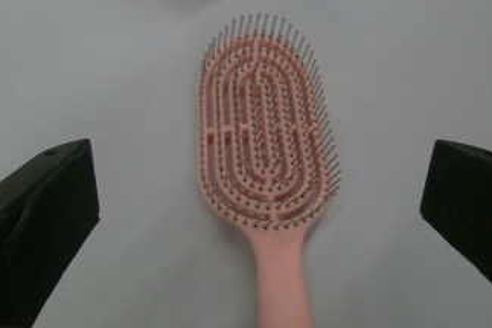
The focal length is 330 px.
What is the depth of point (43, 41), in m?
0.221
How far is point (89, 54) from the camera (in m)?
0.218
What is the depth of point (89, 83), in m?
0.209
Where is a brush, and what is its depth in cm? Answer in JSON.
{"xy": [265, 151], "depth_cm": 18.2}
